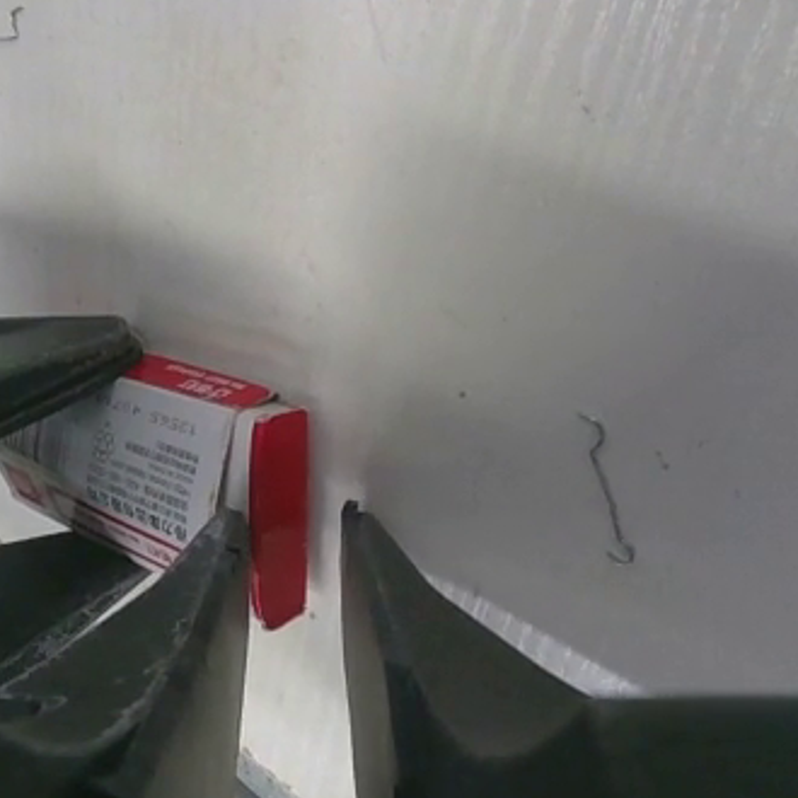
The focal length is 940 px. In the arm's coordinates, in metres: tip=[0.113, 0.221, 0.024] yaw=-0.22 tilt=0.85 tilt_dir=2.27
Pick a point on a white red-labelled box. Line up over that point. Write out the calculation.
White red-labelled box: at (136, 463)
Where the gripper would land: (307, 519)
Offset right in the image ~ -0.030 m
Offset up in the image ~ 0.003 m
Image right, in the arm's axes = (cos(yaw), sin(yaw)) = (cos(-0.22), sin(-0.22)) = (0.976, -0.218)
Image up, in the arm's axes = (-sin(yaw), cos(yaw)) = (0.218, 0.976)
Move = offset right * image right + offset up * image up = -0.030 * (0.976, -0.218) + 0.003 * (0.218, 0.976) = (-0.029, 0.009) m
Goal = tip + move = (0.113, 0.221) + (-0.029, 0.009) = (0.084, 0.230) m
Distance to move = sqrt((-0.029)**2 + 0.009**2) = 0.030 m
Already lined up (within 0.02 m)? 0.030 >= 0.02, so no
